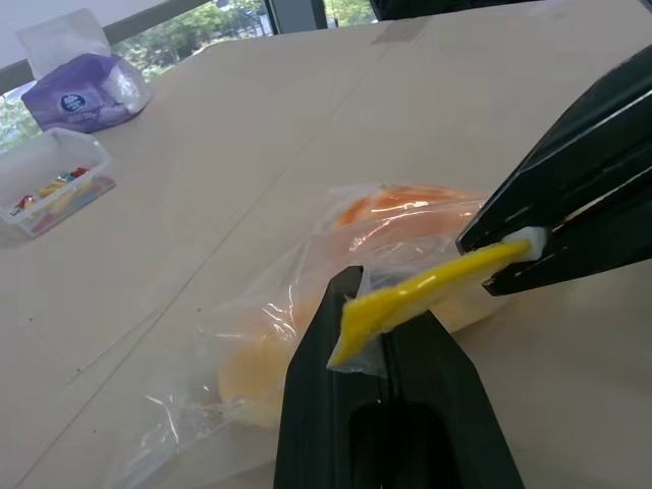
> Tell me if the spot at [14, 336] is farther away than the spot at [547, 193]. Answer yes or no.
Yes.
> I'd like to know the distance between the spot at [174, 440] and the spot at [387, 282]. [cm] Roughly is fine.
13
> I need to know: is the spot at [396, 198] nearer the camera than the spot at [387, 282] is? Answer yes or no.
No.
